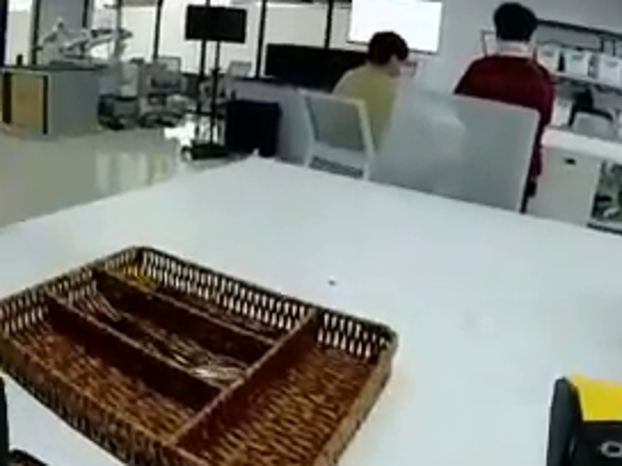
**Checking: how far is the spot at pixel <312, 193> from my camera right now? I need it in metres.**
1.102 metres

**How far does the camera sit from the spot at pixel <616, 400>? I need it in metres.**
0.090 metres

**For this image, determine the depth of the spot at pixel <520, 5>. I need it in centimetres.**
190.9 centimetres

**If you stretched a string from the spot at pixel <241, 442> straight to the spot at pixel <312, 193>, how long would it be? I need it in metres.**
0.775 metres

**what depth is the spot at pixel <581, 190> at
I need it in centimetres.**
249.6 centimetres

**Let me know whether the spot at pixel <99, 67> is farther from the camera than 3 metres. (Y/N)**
Y

